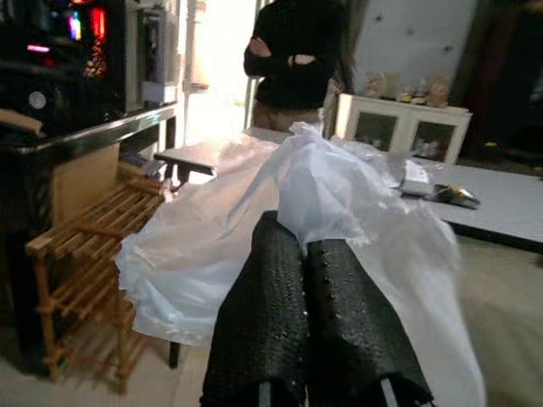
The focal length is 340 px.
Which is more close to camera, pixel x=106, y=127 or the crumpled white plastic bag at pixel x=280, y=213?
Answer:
crumpled white plastic bag at pixel x=280, y=213
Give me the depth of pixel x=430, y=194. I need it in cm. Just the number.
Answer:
77.3
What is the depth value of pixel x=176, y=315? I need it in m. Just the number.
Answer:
0.102
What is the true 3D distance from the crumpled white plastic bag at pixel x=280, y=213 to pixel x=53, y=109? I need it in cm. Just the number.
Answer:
115.7
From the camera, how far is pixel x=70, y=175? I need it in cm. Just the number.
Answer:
98.2
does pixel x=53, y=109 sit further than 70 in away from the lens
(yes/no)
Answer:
No.
